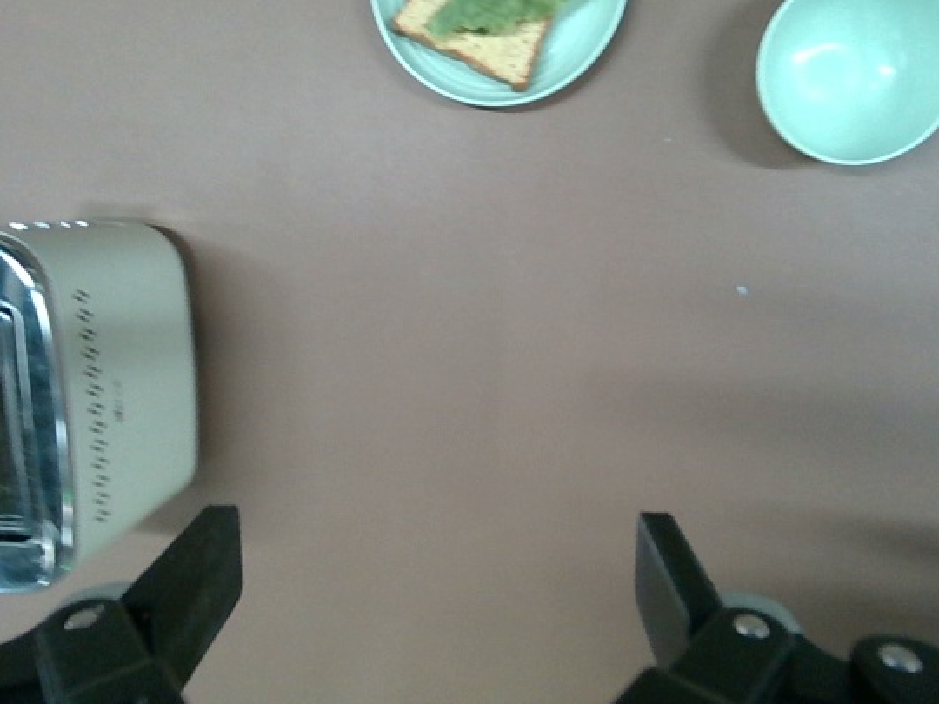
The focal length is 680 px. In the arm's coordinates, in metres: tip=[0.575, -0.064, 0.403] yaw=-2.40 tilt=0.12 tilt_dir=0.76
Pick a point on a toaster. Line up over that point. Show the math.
Toaster: pixel (61, 398)
Spot straight below the gripper: (529, 324)
Gap right in the picture ≈ -0.301 m
Gap up in the picture ≈ -0.027 m
Picture right, in the arm's axes = (cos(yaw), sin(yaw)) = (cos(-2.40), sin(-2.40)) = (-0.737, -0.675)
Picture up, in the arm's axes = (-sin(yaw), cos(yaw)) = (0.675, -0.737)
Move = gap right × picture right + gap up × picture up = -0.301 × (-0.737, -0.675) + (-0.027) × (0.675, -0.737) = (0.204, 0.223) m
New position = tip + move = (0.575, -0.064) + (0.204, 0.223) = (0.779, 0.159) m
Length of the move = √(0.204² + 0.223²) = 0.302 m
Lined up before moving (within 0.02 m)? 0.302 ≥ 0.02, so no
